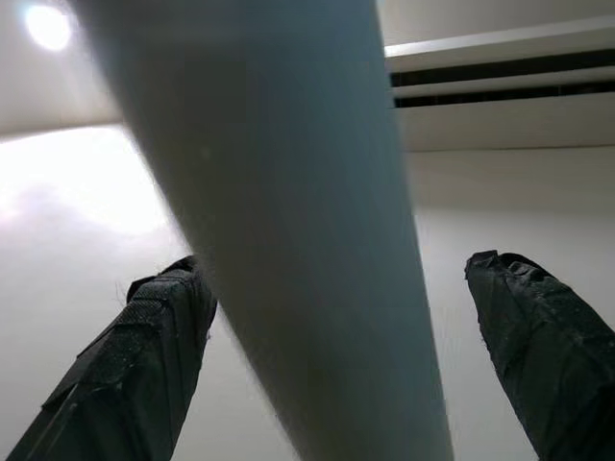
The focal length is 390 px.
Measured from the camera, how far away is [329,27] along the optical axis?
52 millimetres

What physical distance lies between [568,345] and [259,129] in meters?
0.062

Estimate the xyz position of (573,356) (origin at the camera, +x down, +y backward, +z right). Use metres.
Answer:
(0.021, -0.064, 0.044)

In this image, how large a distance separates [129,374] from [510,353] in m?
0.073

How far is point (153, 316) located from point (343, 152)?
0.044 metres

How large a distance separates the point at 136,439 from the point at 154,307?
22 mm

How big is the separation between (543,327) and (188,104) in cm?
7.0

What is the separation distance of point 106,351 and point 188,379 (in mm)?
30

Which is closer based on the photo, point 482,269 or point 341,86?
point 341,86

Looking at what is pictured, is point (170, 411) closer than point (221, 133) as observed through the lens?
No

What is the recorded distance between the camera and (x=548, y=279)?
8.0cm

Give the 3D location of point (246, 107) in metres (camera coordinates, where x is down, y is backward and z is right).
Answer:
(-0.016, -0.051, -0.008)

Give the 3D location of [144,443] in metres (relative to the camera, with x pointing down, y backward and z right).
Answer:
(0.037, -0.066, -0.028)

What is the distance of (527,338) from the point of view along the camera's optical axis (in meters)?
0.074

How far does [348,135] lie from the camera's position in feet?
0.188

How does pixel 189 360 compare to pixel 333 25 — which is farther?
pixel 189 360

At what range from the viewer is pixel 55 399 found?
0.060m

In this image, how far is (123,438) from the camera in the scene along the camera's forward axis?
6.1 centimetres

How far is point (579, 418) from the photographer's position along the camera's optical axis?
0.063m

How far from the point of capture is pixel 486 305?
92 mm

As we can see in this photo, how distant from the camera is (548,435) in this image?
71 millimetres
